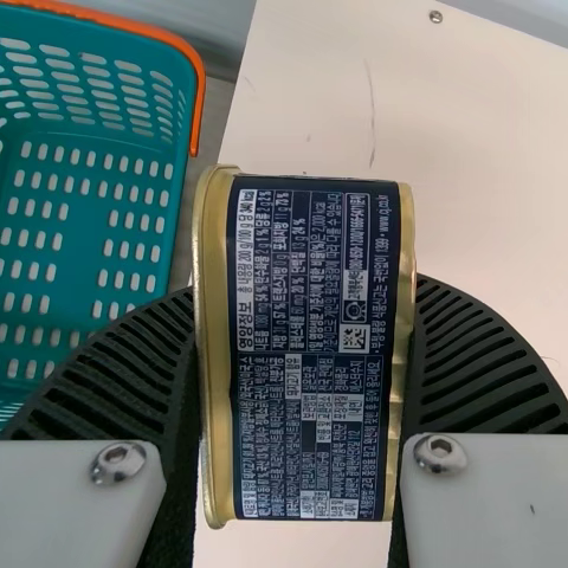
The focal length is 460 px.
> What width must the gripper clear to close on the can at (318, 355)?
about 4.7 centimetres
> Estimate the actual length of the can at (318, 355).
about 8.2 centimetres
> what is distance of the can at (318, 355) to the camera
about 10.4 centimetres
